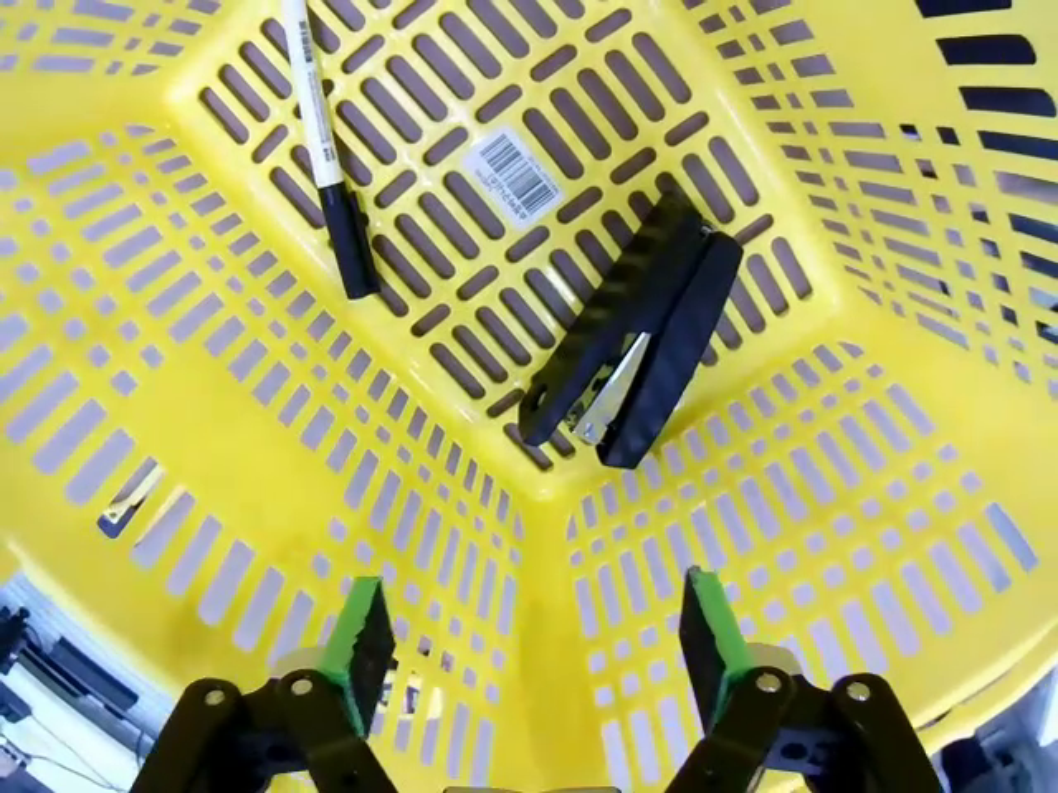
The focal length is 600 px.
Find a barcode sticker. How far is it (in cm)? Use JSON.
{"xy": [501, 161], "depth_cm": 23.1}
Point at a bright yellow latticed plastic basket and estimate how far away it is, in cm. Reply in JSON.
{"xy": [853, 455], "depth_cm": 20.7}
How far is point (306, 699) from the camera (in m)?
0.089
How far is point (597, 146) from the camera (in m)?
0.229
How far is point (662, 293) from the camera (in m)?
0.232
